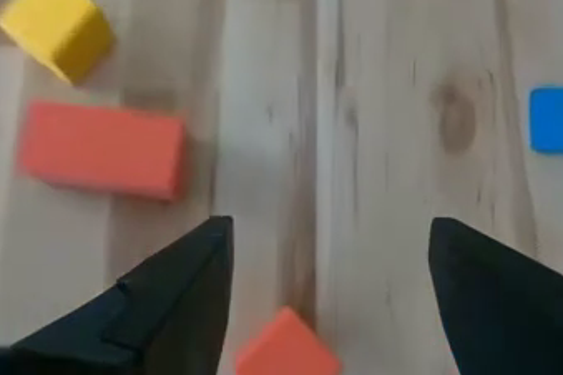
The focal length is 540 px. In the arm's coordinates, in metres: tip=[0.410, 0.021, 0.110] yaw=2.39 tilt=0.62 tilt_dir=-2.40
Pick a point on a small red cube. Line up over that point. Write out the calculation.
Small red cube: pixel (288, 362)
Spot straight below the gripper: (301, 273)
Offset right in the image: about -0.007 m
Offset up in the image: about -0.033 m
Image right, in the arm's axes = (cos(yaw), sin(yaw)) = (cos(2.39), sin(2.39)) = (-0.731, 0.683)
Image up, in the arm's axes = (-sin(yaw), cos(yaw)) = (-0.683, -0.731)
Move = offset right * image right + offset up * image up = -0.007 * (-0.731, 0.683) + (-0.033) * (-0.683, -0.731) = (0.028, 0.019) m
Target = tip + move = (0.410, 0.021) + (0.028, 0.019) = (0.438, 0.040) m
Length of the move = sqrt(0.028^2 + 0.019^2) = 0.034 m
Lined up before the move (within 0.02 m)? 0.034 >= 0.02, so no
